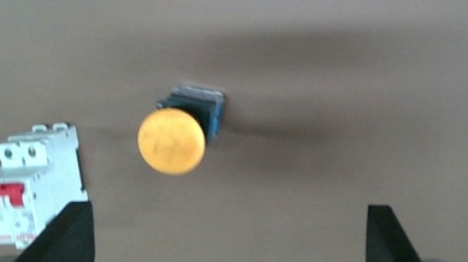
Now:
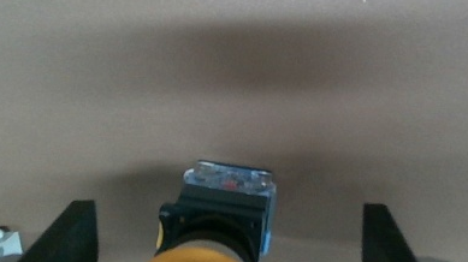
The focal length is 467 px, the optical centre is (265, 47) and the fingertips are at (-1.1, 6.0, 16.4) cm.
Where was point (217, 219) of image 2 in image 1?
[187, 106]
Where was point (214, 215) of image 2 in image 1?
[186, 107]
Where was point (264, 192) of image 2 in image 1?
[215, 99]
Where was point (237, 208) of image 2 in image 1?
[198, 104]
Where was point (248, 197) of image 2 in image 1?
[205, 101]
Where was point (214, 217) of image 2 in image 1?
[185, 106]
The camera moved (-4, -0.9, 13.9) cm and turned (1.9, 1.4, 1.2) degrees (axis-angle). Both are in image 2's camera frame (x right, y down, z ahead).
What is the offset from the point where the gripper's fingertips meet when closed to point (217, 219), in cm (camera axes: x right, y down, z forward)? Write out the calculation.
Same point in image 1: (187, 106)
Lens distortion: small
Without the rotation = (187, 106) rotated by (-1.9, -1.4, -1.2) degrees = (176, 124)
Parallax in y = 124 − 219 = -95 px
Pixels from centre = 124 − 47 = 77 px
Depth = (focal length × move down − pixels from centre × move ahead) ÷ parallax = (467 × (-0.9) − 77 × 13.9) ÷ (-95) = (-420.3 − 1070.3) ÷ (-95) = -1490.6 ÷ (-95) = 15.7 cm
Right of the camera = (x − centre x) × depth ÷ focal length = (217 − 265) × 15.7 ÷ 467 = -1.6 cm
Down from the camera = (y − centre y) × depth ÷ focal length = (219 − 47) × 15.7 ÷ 467 = 5.8 cm
Offset = (right, down, depth) − fingertips = (-1.6, 5.8, 15.7) − (-1.1, 6.0, 16.4) = (-0.5, -0.2, -0.7) cm
Between the fingers? yes
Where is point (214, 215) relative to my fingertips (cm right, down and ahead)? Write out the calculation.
Same point in image 1: (186, 107)
Lens distortion: small
Without the rotation = (186, 107) rotated by (-1.9, -1.4, -1.2) degrees = (175, 125)
Parallax in y = 125 − 215 = -90 px
Pixels from centre = 125 − 47 = 78 px
Depth = (focal length × move down − pixels from centre × move ahead) ÷ parallax = (467 × (-0.9) − 78 × 13.9) ÷ (-90) = (-420.3 − 1084.2) ÷ (-90) = -1504.5 ÷ (-90) = 16.7 cm
Right of the camera = (x − centre x) × depth ÷ focal length = (214 − 265) × 16.7 ÷ 467 = -1.8 cm
Down from the camera = (y − centre y) × depth ÷ focal length = (215 − 47) × 16.7 ÷ 467 = 6.0 cm
Offset = (right, down, depth) − fingertips = (-1.8, 6.0, 16.7) − (-1.1, 6.0, 16.4) = (-0.7, 0.0, 0.3) cm
Between the fingers? yes
